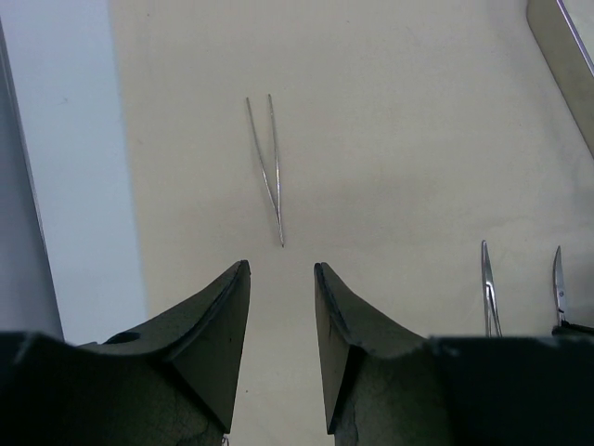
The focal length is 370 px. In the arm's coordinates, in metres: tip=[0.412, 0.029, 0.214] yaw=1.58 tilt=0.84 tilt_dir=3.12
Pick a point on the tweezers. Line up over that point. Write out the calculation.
Tweezers: at (273, 123)
Spot straight below the gripper: (285, 235)
Error right in the picture ≈ -0.012 m
Error up in the picture ≈ 0.102 m
Picture right, in the arm's axes = (cos(yaw), sin(yaw)) = (cos(1.58), sin(1.58)) = (-0.009, 1.000)
Picture up, in the arm's axes = (-sin(yaw), cos(yaw)) = (-1.000, -0.009)
Move = error right * picture right + error up * picture up = -0.012 * (-0.009, 1.000) + 0.102 * (-1.000, -0.009) = (-0.102, -0.013) m
Target = tip + move = (0.412, 0.029) + (-0.102, -0.013) = (0.310, 0.016) m
Distance to move = sqrt((-0.102)^2 + (-0.013)^2) = 0.103 m
Lined up before moving (within 0.02 m)? 0.103 >= 0.02, so no
